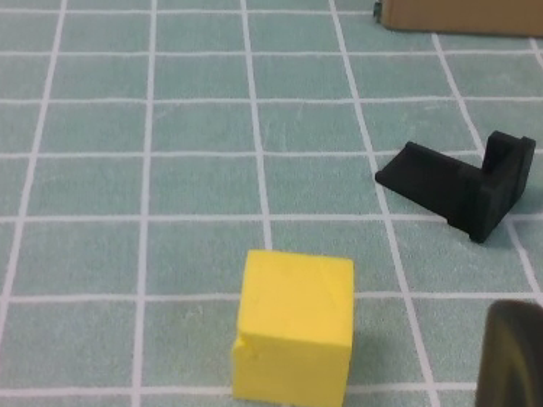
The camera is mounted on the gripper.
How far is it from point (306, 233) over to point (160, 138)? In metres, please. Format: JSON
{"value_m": 0.084}
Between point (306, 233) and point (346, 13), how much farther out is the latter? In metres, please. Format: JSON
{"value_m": 0.126}
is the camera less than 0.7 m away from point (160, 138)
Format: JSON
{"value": true}
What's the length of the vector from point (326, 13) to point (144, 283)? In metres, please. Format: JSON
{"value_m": 0.211}
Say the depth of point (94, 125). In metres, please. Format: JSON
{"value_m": 0.386}
